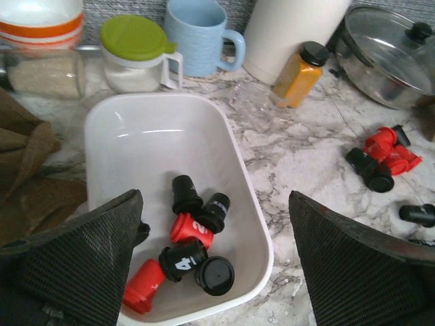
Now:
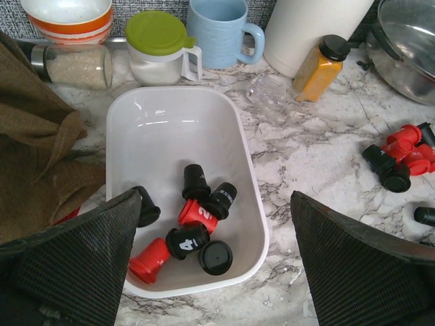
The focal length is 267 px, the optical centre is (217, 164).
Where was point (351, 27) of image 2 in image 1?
[327, 34]
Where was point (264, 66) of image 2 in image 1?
[243, 74]
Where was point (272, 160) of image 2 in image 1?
[260, 167]
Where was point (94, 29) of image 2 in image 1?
[62, 33]
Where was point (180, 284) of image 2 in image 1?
[179, 309]
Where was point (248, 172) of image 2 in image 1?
[243, 179]
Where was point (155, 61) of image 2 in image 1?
[135, 67]
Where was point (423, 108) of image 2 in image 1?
[392, 112]
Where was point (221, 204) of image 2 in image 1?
[217, 215]
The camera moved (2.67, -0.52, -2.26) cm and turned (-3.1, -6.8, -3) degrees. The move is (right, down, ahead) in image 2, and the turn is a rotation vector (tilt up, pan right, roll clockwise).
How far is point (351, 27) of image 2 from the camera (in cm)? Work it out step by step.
Same point in image 1: (327, 34)
Lens distortion: small
With the camera's turn undone = (327, 34) rotated by (3.1, 6.8, 3) degrees = (378, 14)
Disparity in x = 378 - 351 = 27 px
Pixels from centre = 378 - 217 = 161 px
Depth = (focal length · move right - pixels from centre · move ahead) / disparity = (267 · 2.67 - 161 · (-2.26)) / 27 = (712.89 - (-363.86)) / 27 = 1076.75 / 27 = 39.9 cm
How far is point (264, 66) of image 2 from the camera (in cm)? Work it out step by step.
Same point in image 1: (243, 74)
Lens distortion: small
With the camera's turn undone = (243, 74) rotated by (3.1, 6.8, 3) degrees = (282, 58)
Disparity in x = 282 - 264 = 18 px
Pixels from centre = 282 - 217 = 65 px
Depth = (focal length · move right - pixels from centre · move ahead) / disparity = (267 · 2.67 - 65 · (-2.26)) / 18 = (712.89 - (-146.9)) / 18 = 859.79 / 18 = 47.8 cm
